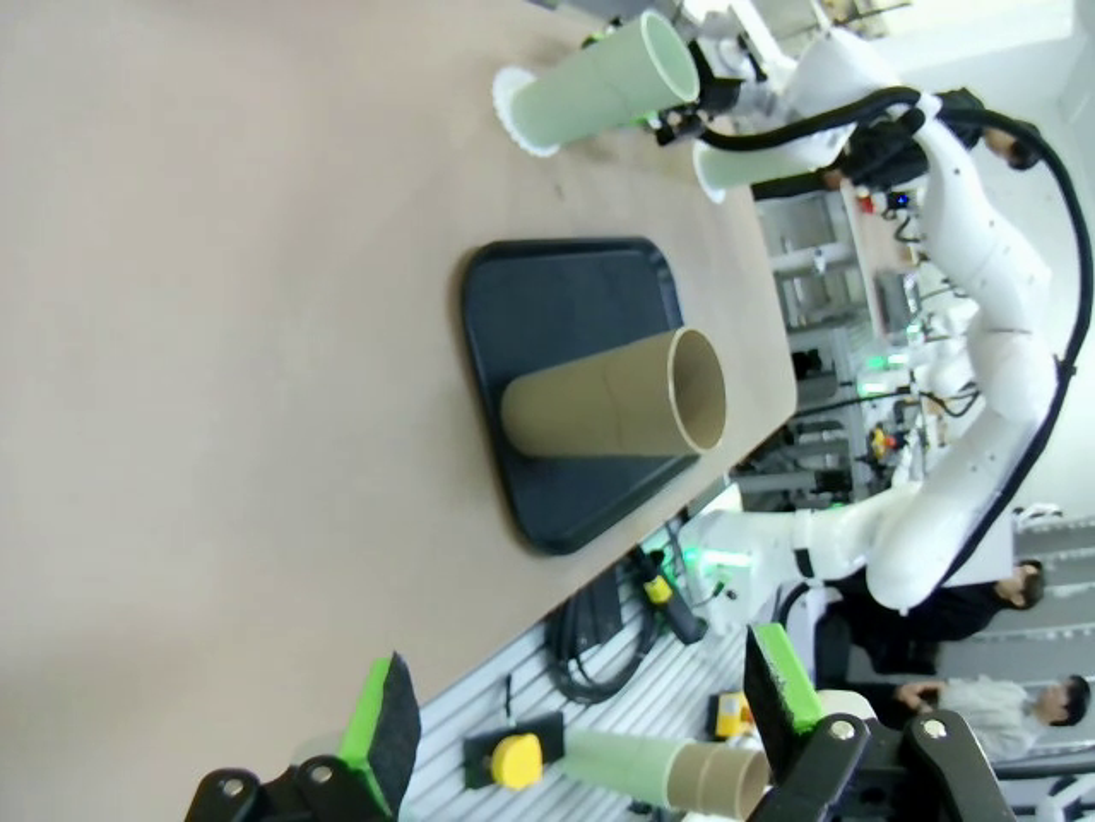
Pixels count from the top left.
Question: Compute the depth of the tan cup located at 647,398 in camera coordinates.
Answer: 38.5 centimeters

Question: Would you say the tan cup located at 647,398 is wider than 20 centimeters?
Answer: Nope

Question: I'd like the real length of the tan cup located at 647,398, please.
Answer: 16.8 centimeters

